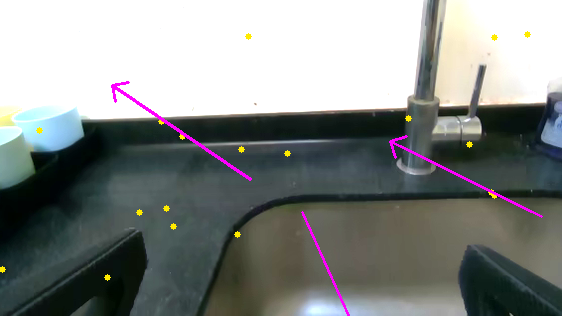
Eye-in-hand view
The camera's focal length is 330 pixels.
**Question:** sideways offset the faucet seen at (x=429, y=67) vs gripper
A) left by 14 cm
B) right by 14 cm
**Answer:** B) right by 14 cm

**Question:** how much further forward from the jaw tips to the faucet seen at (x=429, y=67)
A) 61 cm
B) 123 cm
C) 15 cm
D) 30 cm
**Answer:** D) 30 cm

